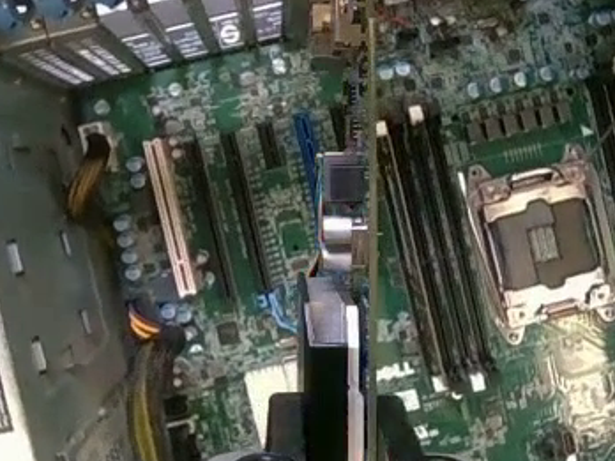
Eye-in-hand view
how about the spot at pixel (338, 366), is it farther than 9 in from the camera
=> No
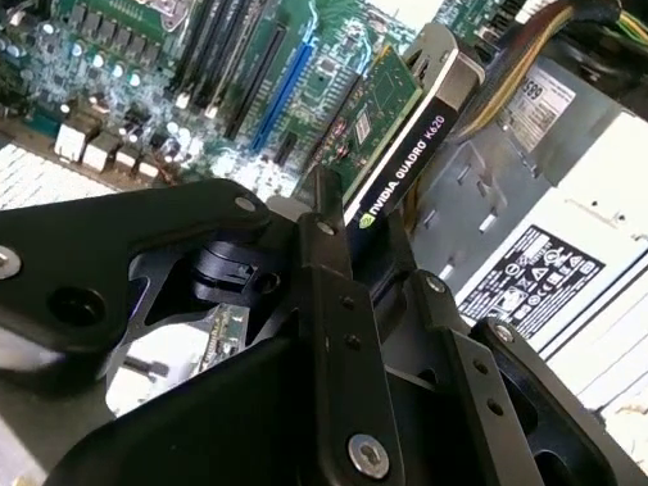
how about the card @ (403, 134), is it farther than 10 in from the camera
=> No
